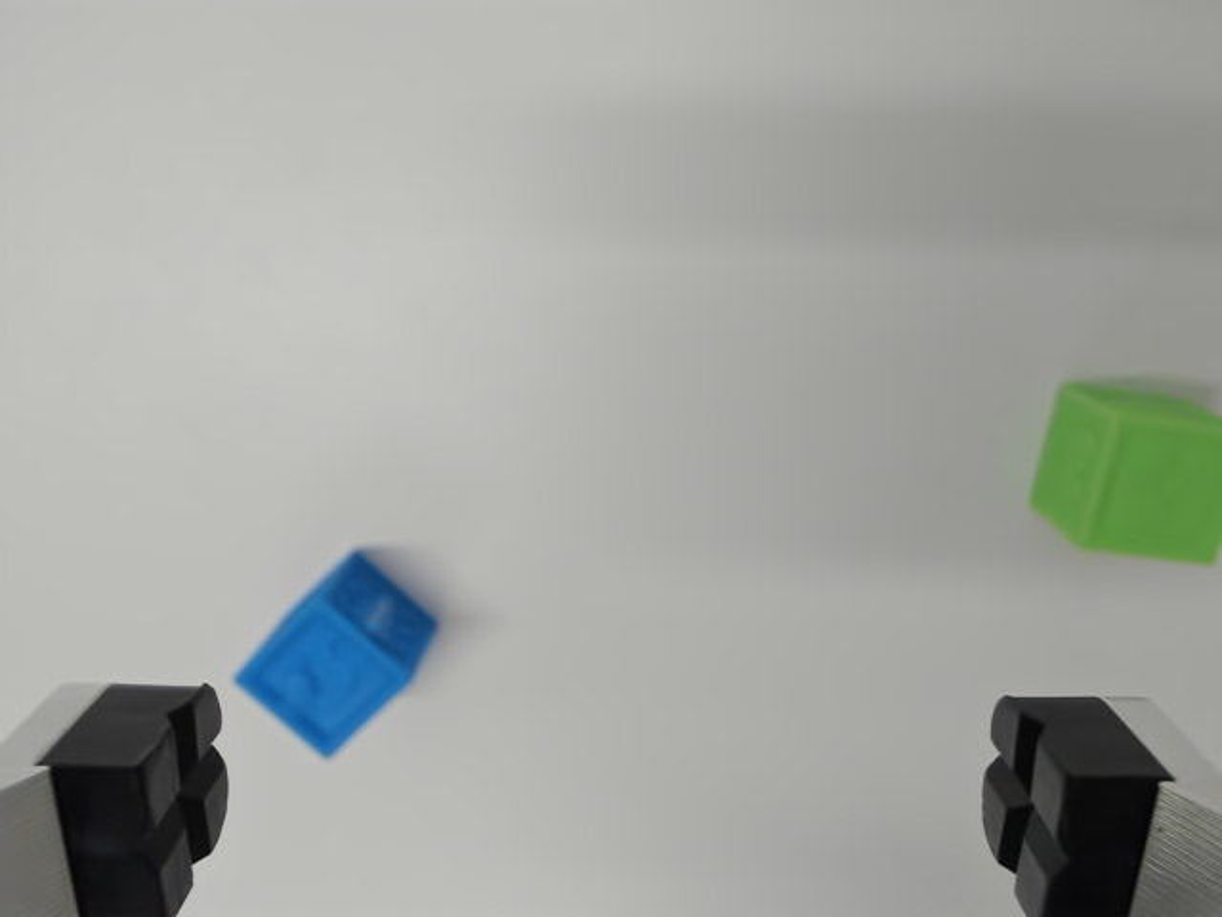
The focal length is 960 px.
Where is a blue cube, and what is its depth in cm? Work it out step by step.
Pixel: (337, 652)
Opposite edges: (281, 721), (402, 588)
Apparent span = sqrt((402 - 281)^2 + (721 - 588)^2) = 180 px
Real span ≈ 7.5 cm
Depth = focal length * real span / apparent span = 960 * 7.5 / 180 = 40.0 cm
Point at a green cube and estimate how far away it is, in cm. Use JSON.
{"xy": [1131, 470], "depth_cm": 37.0}
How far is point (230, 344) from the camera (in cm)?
42.1
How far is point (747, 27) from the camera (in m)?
0.380
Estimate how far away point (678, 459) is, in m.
0.428
